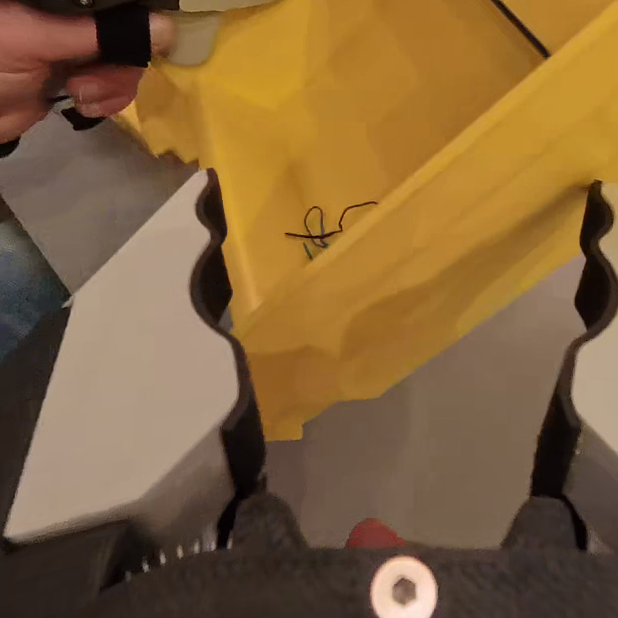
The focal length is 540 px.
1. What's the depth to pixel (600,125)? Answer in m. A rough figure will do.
0.11
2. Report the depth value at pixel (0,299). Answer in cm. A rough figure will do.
46
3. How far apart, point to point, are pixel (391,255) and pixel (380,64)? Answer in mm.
151
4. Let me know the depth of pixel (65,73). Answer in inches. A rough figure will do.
11
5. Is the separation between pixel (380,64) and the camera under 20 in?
Yes
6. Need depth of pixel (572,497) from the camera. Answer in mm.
72
